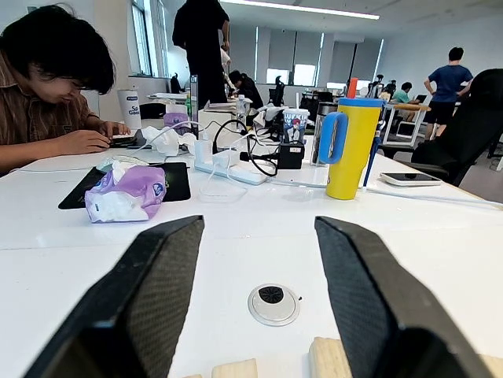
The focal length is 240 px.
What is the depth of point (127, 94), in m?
1.06
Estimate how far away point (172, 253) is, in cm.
7.1
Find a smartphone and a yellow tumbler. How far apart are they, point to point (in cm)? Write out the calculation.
Smartphone: pixel (395, 179), depth ≈ 64.3 cm
Yellow tumbler: pixel (348, 129), depth ≈ 48.2 cm
Offset in the image plane ≈ 20.7 cm
Depth offset = 64.3 − 48.2 = 16.1 cm
Straight-line distance = √(offset in the image plane² + depth offset²) = √(20.7² + 16.1²) = 26.2 cm
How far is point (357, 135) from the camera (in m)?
0.48
